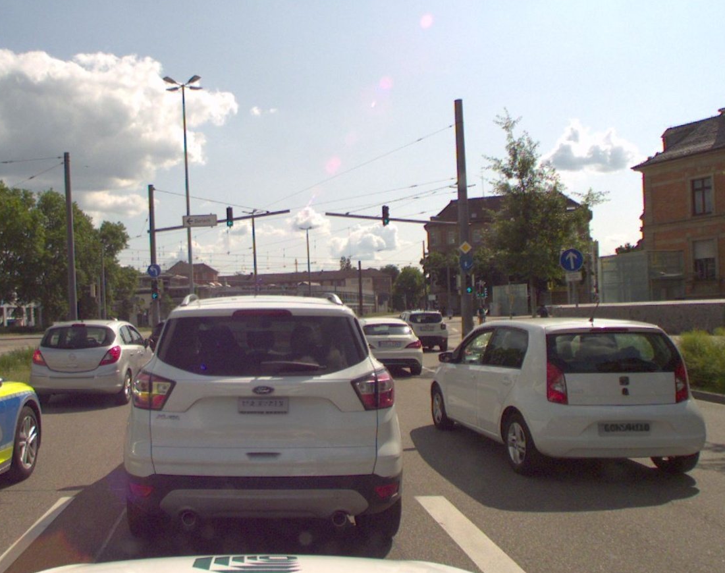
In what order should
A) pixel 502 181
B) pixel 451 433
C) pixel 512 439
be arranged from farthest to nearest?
pixel 502 181
pixel 451 433
pixel 512 439

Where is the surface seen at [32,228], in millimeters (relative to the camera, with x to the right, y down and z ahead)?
(-40595, -7234, 72263)

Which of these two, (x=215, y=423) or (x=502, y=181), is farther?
(x=502, y=181)

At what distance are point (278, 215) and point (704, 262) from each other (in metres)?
37.0

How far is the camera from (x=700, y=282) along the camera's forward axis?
47601mm

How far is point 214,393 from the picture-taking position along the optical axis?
3618 millimetres

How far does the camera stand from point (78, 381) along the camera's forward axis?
32.4 feet

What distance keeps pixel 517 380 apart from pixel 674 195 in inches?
1856

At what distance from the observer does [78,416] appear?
9.11m

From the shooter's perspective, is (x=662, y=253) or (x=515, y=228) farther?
(x=662, y=253)

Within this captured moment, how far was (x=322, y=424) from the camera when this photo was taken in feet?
12.1

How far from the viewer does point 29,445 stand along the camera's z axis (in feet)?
18.3

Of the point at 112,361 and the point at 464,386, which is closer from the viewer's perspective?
the point at 464,386

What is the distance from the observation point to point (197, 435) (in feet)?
11.6

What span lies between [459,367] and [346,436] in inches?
173

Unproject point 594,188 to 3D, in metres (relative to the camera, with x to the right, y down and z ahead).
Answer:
(6.52, -2.83, 20.82)

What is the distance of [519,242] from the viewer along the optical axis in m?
21.1

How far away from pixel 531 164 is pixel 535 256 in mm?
3113

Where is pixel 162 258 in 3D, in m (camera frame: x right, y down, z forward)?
(-8.92, -1.24, 26.90)

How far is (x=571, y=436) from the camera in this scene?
6.00m

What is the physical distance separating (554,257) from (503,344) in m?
14.4

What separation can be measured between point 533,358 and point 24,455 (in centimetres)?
484

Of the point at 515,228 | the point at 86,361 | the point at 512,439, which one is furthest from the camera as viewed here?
the point at 515,228
